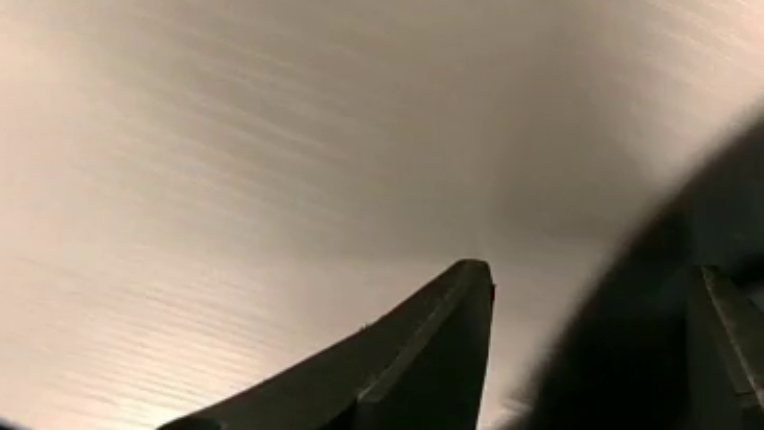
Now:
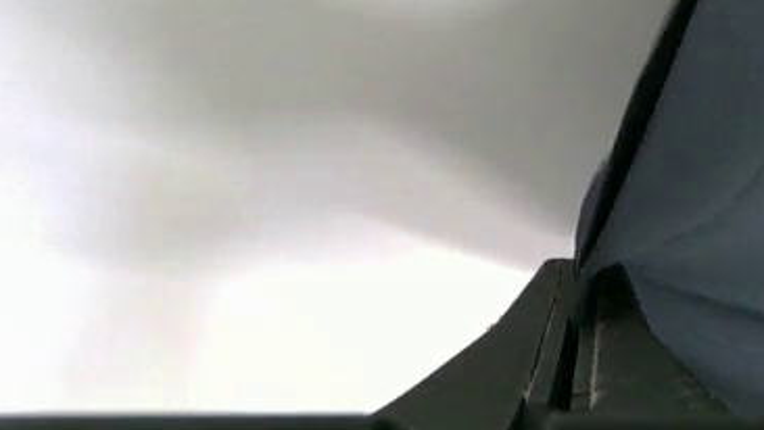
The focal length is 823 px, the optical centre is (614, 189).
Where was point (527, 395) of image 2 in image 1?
on the gripper
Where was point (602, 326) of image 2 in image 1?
on the gripper
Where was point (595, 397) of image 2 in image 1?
on the gripper
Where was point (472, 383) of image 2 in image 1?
on the gripper
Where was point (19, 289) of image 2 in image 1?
out of view
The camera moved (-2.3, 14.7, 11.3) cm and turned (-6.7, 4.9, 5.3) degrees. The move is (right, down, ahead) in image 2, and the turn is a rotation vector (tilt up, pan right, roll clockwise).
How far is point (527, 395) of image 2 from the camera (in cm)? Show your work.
In image 1: it moves with the camera, so can't triangulate
Depth by eye ≈ 8.6 cm
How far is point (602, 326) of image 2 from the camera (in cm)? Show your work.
In image 1: it moves with the camera, so can't triangulate
Depth by eye ≈ 10.9 cm
